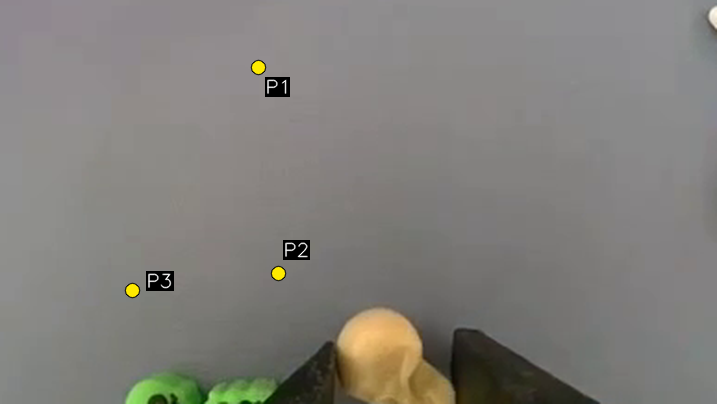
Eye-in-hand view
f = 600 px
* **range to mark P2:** 113 mm
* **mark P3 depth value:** 111 mm
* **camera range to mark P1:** 117 mm
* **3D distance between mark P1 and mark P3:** 49 mm
